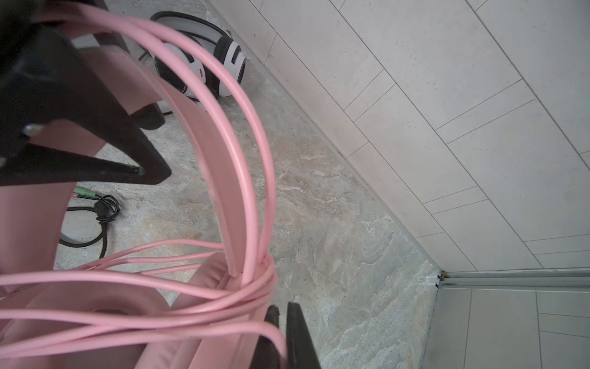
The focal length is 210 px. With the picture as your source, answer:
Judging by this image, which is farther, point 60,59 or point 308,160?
point 308,160

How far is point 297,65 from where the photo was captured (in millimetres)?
521

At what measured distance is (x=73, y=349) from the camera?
87 mm

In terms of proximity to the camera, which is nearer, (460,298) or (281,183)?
(281,183)

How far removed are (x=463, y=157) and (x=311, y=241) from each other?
358mm

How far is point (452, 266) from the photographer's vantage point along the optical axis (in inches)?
23.94

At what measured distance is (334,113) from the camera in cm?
54.0

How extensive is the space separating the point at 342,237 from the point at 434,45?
0.379m

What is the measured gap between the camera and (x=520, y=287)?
1.613 ft

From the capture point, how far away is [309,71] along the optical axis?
0.512 metres

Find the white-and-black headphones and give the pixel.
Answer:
[229,63]

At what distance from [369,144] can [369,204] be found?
0.489 ft

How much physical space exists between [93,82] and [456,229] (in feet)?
2.295

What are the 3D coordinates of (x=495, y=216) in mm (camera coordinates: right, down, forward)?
(472, 36, 461)

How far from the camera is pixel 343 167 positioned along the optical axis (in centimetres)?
56.2

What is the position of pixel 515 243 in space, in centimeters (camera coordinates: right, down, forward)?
(52.5, 9.4, 47.0)

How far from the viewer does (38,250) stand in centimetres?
11.8

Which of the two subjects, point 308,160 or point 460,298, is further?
point 460,298
